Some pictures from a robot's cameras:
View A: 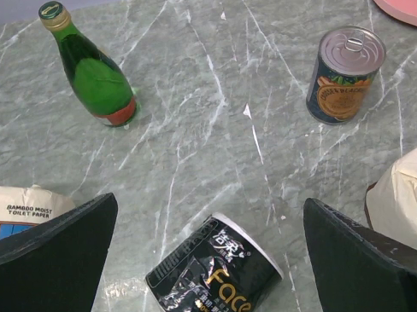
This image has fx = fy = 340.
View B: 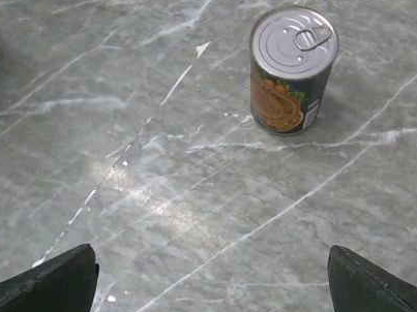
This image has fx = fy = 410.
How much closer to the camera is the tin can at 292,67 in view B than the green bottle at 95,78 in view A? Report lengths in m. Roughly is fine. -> 0.07 meters
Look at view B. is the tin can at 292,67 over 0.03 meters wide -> yes
